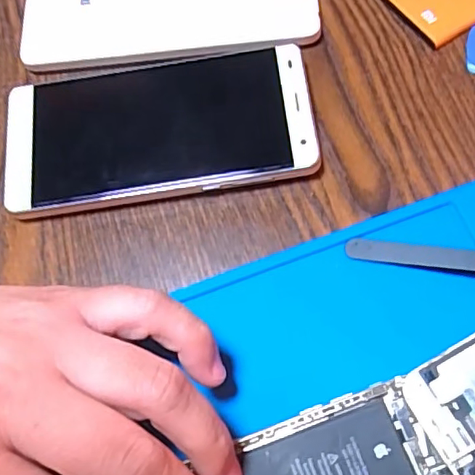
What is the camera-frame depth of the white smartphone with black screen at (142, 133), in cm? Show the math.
Opposite edges: (5, 157), (314, 111)
Physical size across the line of sight ~ 14.6 cm
Apparent size = sqrt((314 - 5)**2 + (157 - 111)**2) = 312 px
Focal length ~ 550 px
Depth = focal length * physical size / apparent size = 550 * 14.6 / 312 = 25.7 cm
